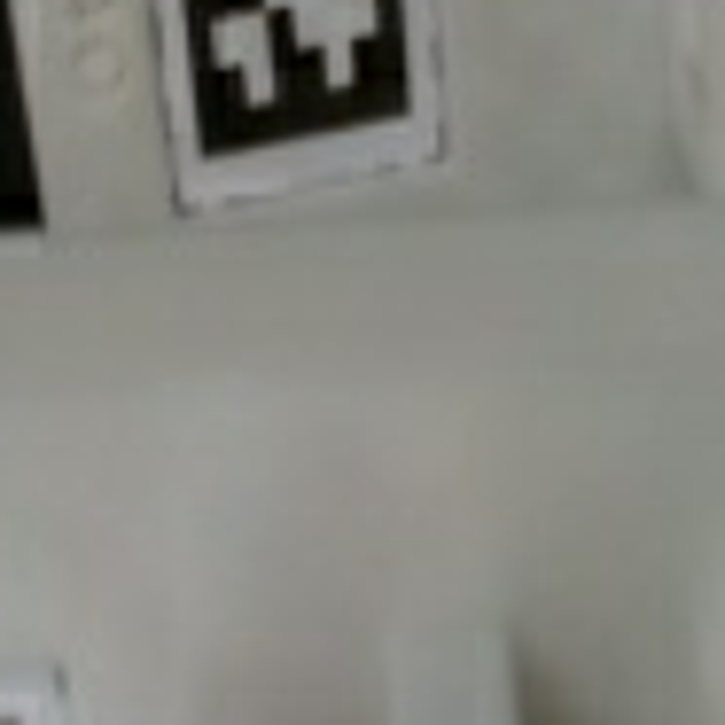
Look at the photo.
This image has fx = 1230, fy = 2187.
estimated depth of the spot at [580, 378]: 7.2 cm.
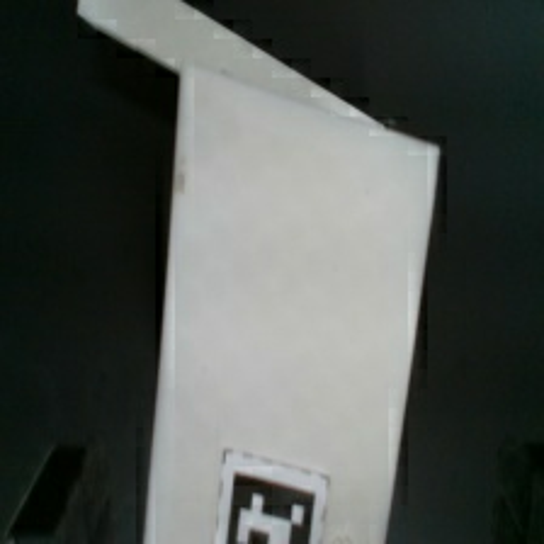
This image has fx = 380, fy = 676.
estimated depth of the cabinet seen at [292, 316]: 8.6 cm.
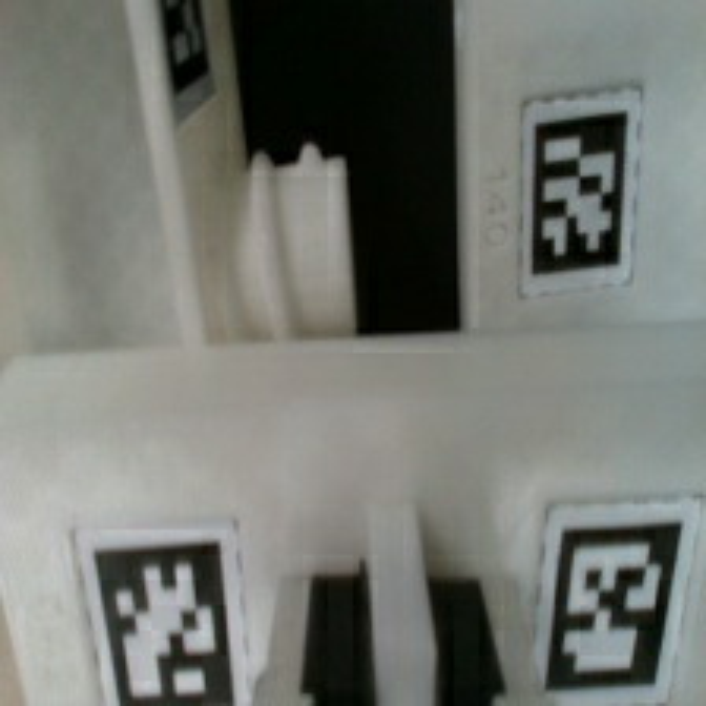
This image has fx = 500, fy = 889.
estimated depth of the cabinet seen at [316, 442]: 7.2 cm.
